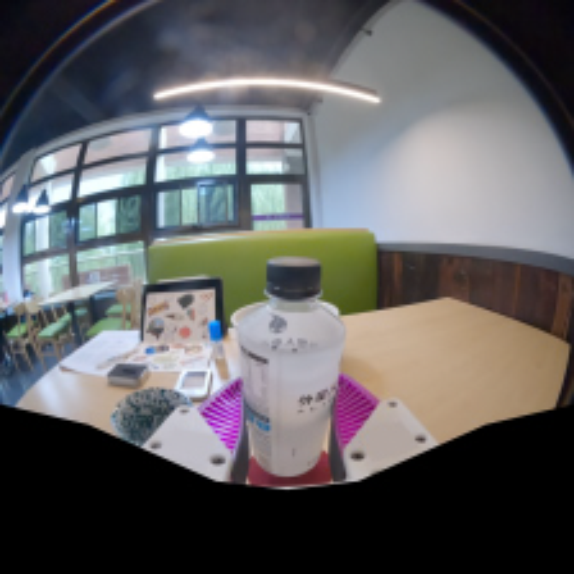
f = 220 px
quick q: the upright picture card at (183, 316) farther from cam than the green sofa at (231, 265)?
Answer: No.
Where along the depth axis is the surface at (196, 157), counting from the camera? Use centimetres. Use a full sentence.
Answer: The surface at (196, 157) has a depth from the camera of 200.7 centimetres.
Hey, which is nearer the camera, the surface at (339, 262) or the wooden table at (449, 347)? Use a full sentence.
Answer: Between the wooden table at (449, 347) and the surface at (339, 262), the nearer to the camera turns out to be the wooden table at (449, 347).
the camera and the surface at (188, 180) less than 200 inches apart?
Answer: Yes.
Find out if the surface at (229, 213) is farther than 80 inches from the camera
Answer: Yes.
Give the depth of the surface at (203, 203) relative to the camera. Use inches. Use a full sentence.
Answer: Looking through the camera, the surface at (203, 203) is about 107.8 inches away.
